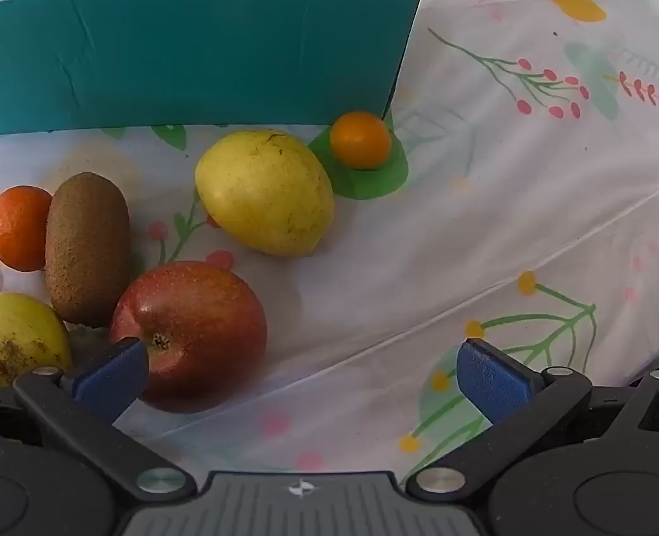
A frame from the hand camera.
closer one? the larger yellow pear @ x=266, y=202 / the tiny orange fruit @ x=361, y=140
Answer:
The larger yellow pear
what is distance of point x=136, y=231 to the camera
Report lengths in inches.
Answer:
9.2in
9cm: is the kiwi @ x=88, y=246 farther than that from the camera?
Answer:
Yes
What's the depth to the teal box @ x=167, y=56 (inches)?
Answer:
8.0in
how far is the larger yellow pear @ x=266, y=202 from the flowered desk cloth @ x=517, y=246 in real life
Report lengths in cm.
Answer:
15.0cm
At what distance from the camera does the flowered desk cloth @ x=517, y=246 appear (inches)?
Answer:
10.2in
